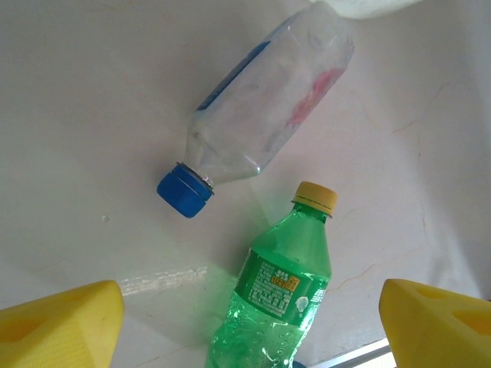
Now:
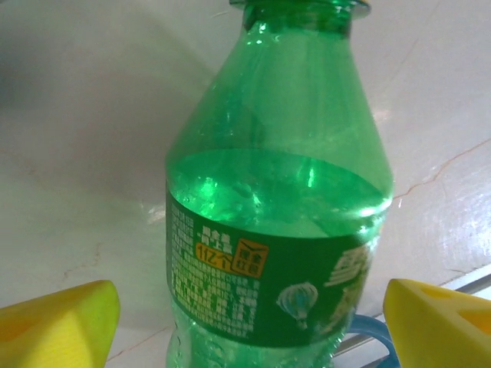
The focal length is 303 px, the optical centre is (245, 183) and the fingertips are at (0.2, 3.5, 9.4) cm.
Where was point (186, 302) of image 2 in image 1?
[257, 301]
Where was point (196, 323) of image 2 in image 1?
[260, 311]
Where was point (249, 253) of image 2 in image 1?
[292, 281]
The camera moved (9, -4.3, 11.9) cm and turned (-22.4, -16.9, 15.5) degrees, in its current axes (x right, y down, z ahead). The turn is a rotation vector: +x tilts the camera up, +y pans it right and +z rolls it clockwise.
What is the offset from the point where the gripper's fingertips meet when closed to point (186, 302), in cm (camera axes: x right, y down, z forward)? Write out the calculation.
In image 1: (257, 301)
Lens distortion: small
Corrected for the turn = (257, 301) rotated by (22.4, 16.9, -15.5) degrees = (362, 161)
Parallax in x = 362 − 186 = 176 px
Pixels from centre = 362 − 245 = 117 px
Depth = (focal length × move right − pixels from centre × move ahead) / parallax = (303 × 9 − 117 × 11.9) / 176 = (2727 − 1392.3) / 176 = 1334.7 / 176 = 7.6 cm
Right of the camera = (x − centre x) × depth / focal length = (186 − 245) × 7.6 / 303 = -1.5 cm
Down from the camera = (y − centre y) × depth / focal length = (302 − 183) × 7.6 / 303 = 3.0 cm
Offset = (right, down, depth) − fingertips = (-1.5, 3.0, 7.6) − (0.2, 3.5, 9.4) = (-1.7, -0.5, -1.8) cm
Between the fingers? maybe
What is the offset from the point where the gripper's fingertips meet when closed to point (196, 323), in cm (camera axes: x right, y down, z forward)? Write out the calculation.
In image 1: (260, 311)
Lens distortion: small
Corrected for the turn = (260, 311) rotated by (22.4, 16.9, -15.5) degrees = (367, 170)
Parallax in x = 367 − 196 = 171 px
Pixels from centre = 367 − 245 = 122 px
Depth = (focal length × move right − pixels from centre × move ahead) / parallax = (303 × 9 − 122 × 11.9) / 171 = (2727 − 1451.8) / 171 = 1275.2 / 171 = 7.5 cm
Right of the camera = (x − centre x) × depth / focal length = (196 − 245) × 7.5 / 303 = -1.2 cm
Down from the camera = (y − centre y) × depth / focal length = (323 − 183) × 7.5 / 303 = 3.5 cm
Offset = (right, down, depth) − fingertips = (-1.2, 3.5, 7.5) − (0.2, 3.5, 9.4) = (-1.4, 0.0, -1.9) cm
Between the fingers? yes
